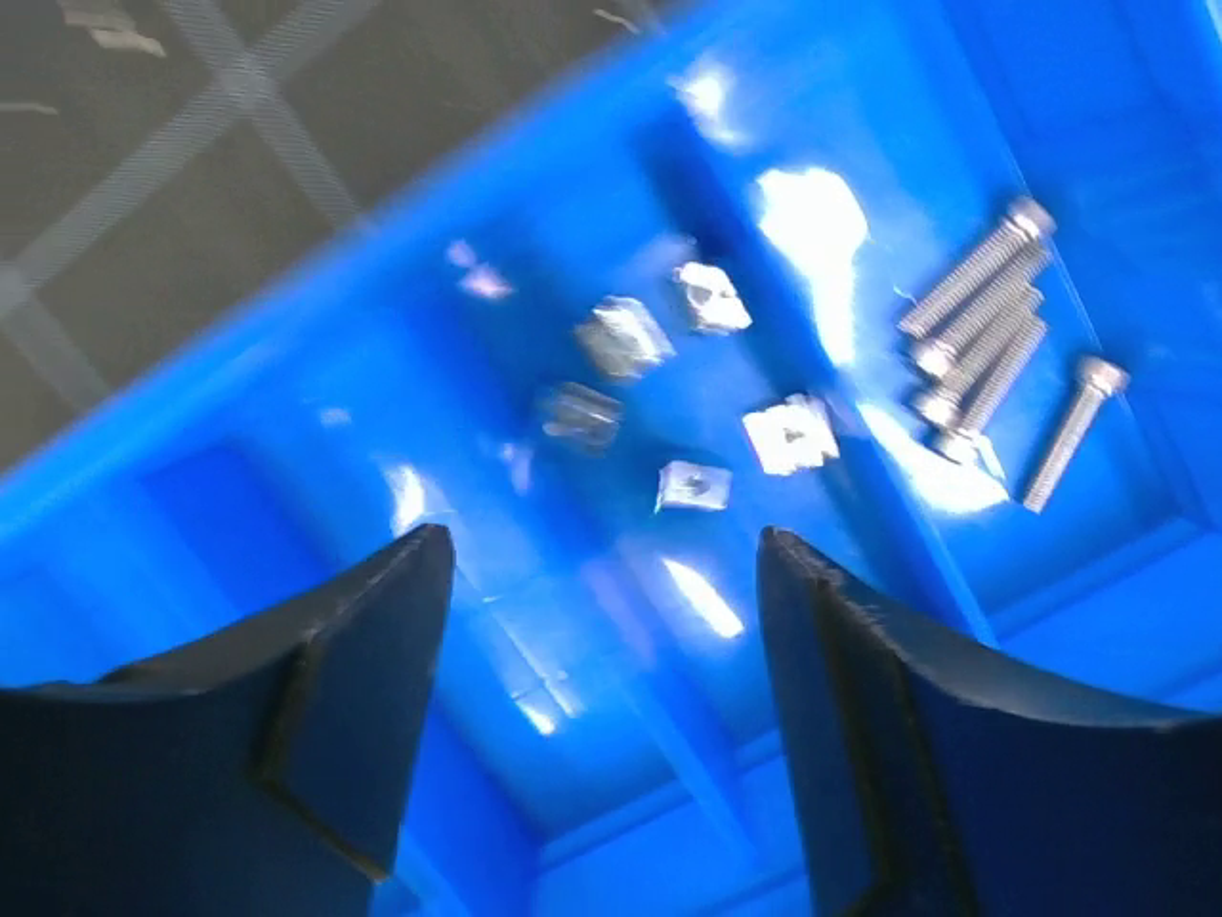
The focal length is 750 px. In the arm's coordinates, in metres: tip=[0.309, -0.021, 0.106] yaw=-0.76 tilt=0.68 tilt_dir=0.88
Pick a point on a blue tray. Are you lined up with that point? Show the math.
Blue tray: at (821, 148)
Where the gripper would land if lowered straight down: (620, 460)
Error right in the picture ≈ 0.058 m
Error up in the picture ≈ 0.092 m
Picture right, in the arm's axes = (cos(yaw), sin(yaw)) = (cos(-0.76), sin(-0.76)) = (0.725, -0.689)
Picture up, in the arm's axes = (-sin(yaw), cos(yaw)) = (0.689, 0.725)
Move = error right * picture right + error up * picture up = 0.058 * (0.725, -0.689) + 0.092 * (0.689, 0.725) = (0.105, 0.027) m
New position = tip + move = (0.309, -0.021) + (0.105, 0.027) = (0.414, 0.006) m
Distance to move = sqrt(0.105^2 + 0.027^2) = 0.108 m
Lined up (within 0.02 m)? 0.108 >= 0.02, so no
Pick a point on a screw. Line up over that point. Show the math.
Screw: at (1100, 381)
Where the gripper would land if lowered straight down: (620, 460)
Error right in the picture ≈ 0.141 m
Error up in the picture ≈ 0.028 m
Picture right, in the arm's axes = (cos(yaw), sin(yaw)) = (cos(-0.76), sin(-0.76)) = (0.725, -0.689)
Picture up, in the arm's axes = (-sin(yaw), cos(yaw)) = (0.689, 0.725)
Move = error right * picture right + error up * picture up = 0.141 * (0.725, -0.689) + 0.028 * (0.689, 0.725) = (0.122, -0.077) m
New position = tip + move = (0.309, -0.021) + (0.122, -0.077) = (0.431, -0.098) m
Distance to move = sqrt(0.122^2 + (-0.077)^2) = 0.144 m
Already lined up (within 0.02 m)? 0.144 >= 0.02, so no
